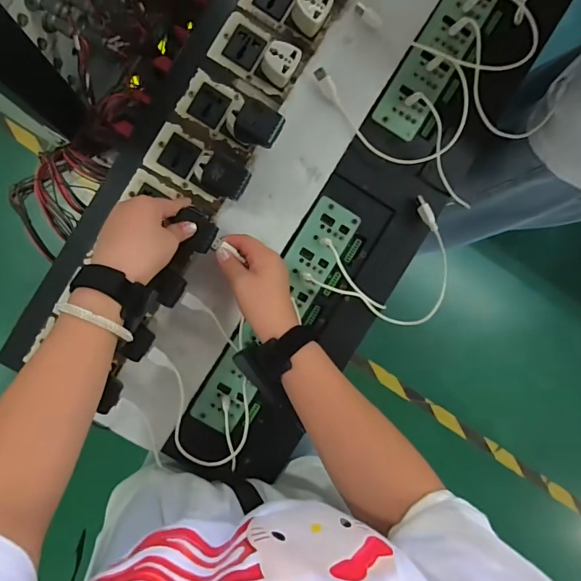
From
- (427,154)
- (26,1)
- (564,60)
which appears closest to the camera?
(26,1)

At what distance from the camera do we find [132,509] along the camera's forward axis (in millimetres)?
435

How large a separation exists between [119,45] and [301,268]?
1.217 feet

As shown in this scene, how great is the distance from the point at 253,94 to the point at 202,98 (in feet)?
0.203

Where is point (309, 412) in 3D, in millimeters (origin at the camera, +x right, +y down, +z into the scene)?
(16, 117, 406)

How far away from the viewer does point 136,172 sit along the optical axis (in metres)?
0.462

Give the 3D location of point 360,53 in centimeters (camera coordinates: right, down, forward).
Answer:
(8.2, -28.8, 49.3)

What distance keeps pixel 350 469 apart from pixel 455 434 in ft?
3.736

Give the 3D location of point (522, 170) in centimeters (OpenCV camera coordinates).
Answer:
(33.0, -17.6, 62.9)

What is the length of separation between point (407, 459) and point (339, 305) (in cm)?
20.2

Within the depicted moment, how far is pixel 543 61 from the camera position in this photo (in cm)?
66.5

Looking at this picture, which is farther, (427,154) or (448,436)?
(448,436)

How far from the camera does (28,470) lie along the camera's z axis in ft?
0.915

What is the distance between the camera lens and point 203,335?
1.635 feet

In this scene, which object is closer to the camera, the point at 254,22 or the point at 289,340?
the point at 289,340

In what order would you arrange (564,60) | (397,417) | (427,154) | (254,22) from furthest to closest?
(397,417) > (564,60) > (427,154) > (254,22)

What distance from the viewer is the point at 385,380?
1329mm

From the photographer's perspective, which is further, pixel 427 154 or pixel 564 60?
pixel 564 60

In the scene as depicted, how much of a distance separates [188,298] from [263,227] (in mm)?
125

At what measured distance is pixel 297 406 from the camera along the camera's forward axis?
411 millimetres

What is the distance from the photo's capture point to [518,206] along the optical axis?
26.49 inches

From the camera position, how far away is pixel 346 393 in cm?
40.3

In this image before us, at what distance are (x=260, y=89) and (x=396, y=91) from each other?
170mm
